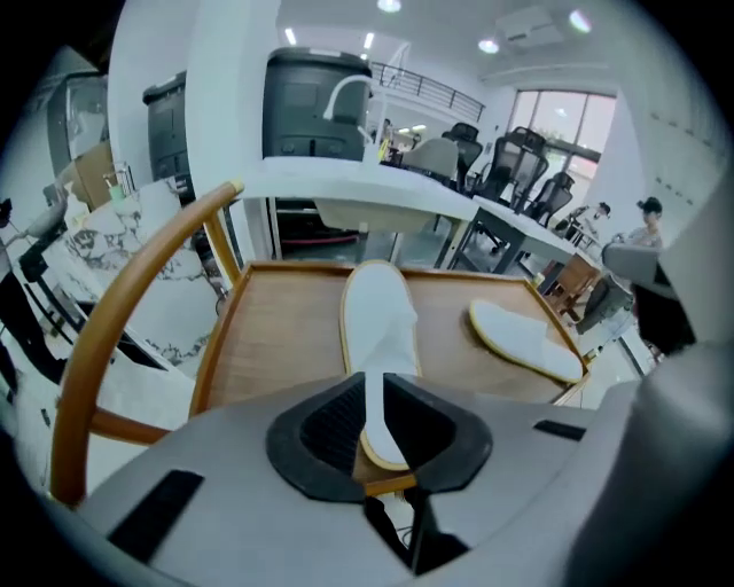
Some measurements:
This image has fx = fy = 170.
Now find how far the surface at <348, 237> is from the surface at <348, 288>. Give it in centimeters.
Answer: Approximately 87.0 cm
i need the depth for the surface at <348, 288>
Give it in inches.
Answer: Approximately 9.7 in
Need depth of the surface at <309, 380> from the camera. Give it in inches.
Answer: Approximately 6.7 in
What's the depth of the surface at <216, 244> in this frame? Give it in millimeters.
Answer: Approximately 180 mm
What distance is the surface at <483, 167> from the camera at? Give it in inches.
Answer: Approximately 151.3 in
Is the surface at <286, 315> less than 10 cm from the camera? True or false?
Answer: False
